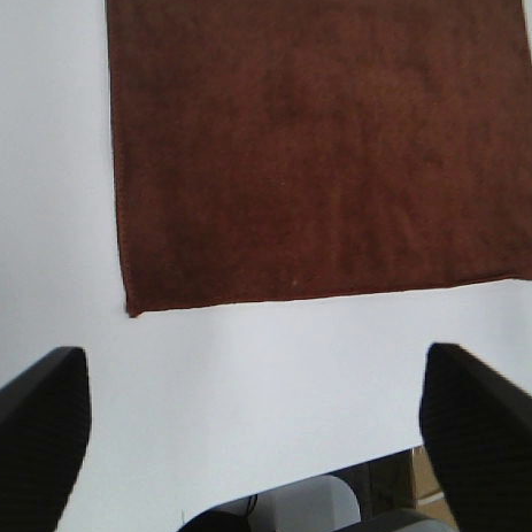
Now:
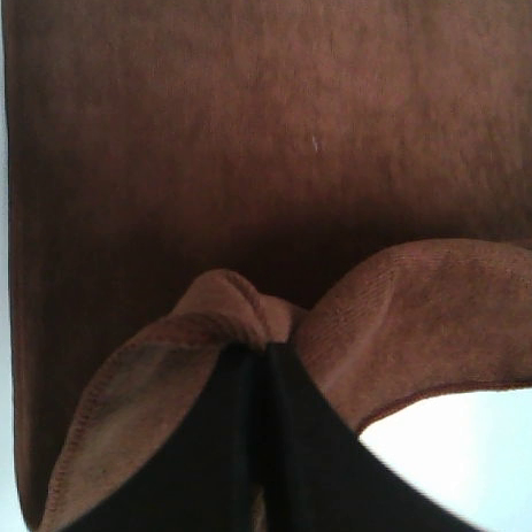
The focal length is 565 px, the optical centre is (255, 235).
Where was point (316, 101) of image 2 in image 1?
out of view
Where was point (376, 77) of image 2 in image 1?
out of view
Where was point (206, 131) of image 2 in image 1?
out of view
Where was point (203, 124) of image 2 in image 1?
out of view
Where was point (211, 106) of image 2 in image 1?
out of view
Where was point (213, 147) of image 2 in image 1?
out of view
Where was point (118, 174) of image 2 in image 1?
out of view
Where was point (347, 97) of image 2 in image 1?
out of view
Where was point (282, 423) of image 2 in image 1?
on the gripper
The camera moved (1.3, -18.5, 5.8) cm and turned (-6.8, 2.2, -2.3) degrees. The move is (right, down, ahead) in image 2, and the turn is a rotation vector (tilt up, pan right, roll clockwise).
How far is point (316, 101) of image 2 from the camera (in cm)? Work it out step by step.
Match in image 1: out of view, so can't triangulate
Depth by eye ≈ 25.6 cm
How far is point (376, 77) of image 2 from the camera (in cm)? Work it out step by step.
Match in image 1: out of view, so can't triangulate
Depth by eye ≈ 26.9 cm
